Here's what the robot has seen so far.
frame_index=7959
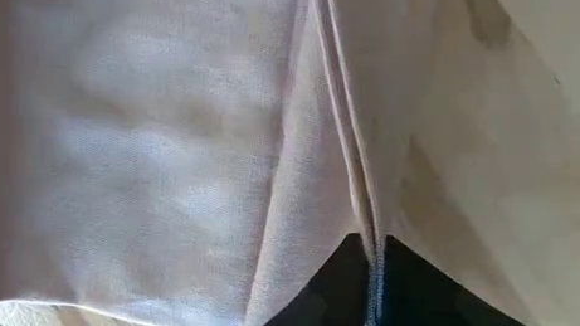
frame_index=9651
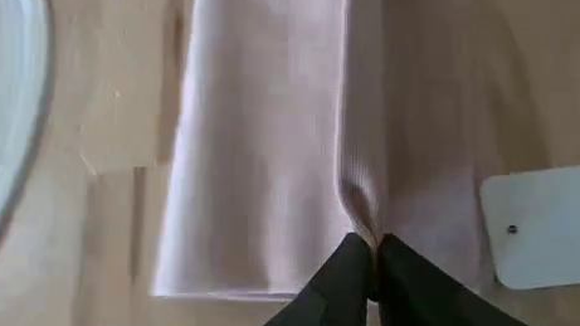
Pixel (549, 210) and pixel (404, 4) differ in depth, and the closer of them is pixel (549, 210).
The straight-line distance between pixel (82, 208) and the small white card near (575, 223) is 18.5 centimetres.
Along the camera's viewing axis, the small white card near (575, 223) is 12.1 centimetres out.
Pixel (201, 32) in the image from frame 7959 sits 13.5 centimetres from the camera.
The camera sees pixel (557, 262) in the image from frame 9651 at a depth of 11.9 centimetres.
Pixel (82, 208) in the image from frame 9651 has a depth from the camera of 17.5 centimetres.
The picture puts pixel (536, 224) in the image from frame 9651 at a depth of 12.5 centimetres.
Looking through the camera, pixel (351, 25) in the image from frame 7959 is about 12.2 centimetres away.
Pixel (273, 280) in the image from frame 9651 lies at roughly 14.0 centimetres from the camera.
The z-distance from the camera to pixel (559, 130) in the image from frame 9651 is 13.3 centimetres.
